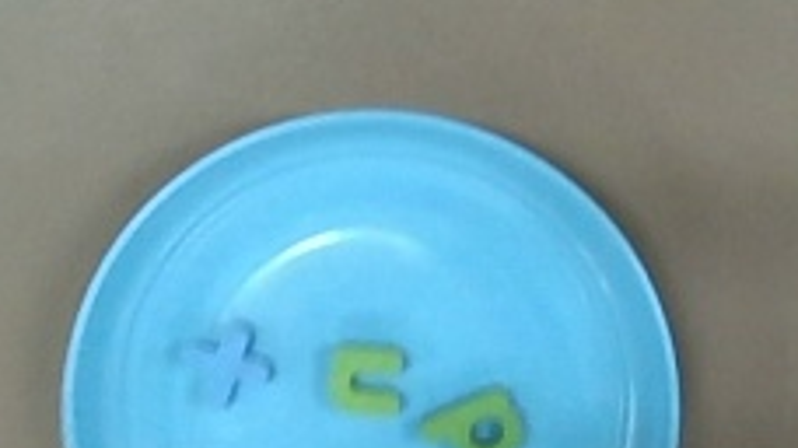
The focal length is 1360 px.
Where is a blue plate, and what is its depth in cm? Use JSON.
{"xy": [372, 379], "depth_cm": 46.3}
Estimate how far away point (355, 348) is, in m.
0.456
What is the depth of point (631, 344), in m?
0.453
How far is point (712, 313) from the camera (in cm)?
47.0
